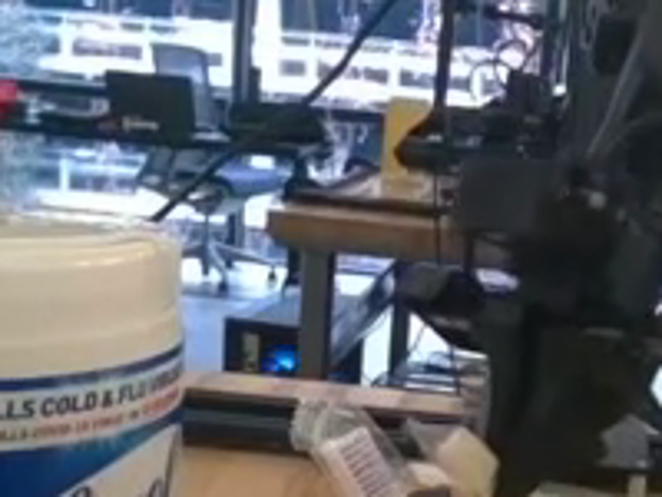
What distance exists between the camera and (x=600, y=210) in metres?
0.404

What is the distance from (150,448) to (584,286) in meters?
0.187

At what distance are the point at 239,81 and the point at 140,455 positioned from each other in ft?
14.906

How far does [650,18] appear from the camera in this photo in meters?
0.403

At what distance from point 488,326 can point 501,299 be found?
0.048 ft

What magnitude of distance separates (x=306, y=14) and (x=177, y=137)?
95.2cm

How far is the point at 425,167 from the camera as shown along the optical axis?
213.3 cm

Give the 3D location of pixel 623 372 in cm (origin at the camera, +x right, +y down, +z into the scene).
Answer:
(11.9, 5.0, 42.4)

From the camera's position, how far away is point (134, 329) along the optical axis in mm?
313

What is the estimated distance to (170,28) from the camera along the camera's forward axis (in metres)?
4.840

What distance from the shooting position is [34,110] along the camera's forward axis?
4321 millimetres

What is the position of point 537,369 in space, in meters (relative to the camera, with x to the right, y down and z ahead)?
(0.086, 0.050, 0.437)

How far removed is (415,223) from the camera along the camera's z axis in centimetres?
207.7

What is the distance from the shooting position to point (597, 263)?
1.363 ft

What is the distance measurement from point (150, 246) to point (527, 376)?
0.187 meters

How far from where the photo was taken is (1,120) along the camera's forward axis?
433.9 centimetres

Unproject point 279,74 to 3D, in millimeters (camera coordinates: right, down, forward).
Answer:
(-196, -730, 4740)
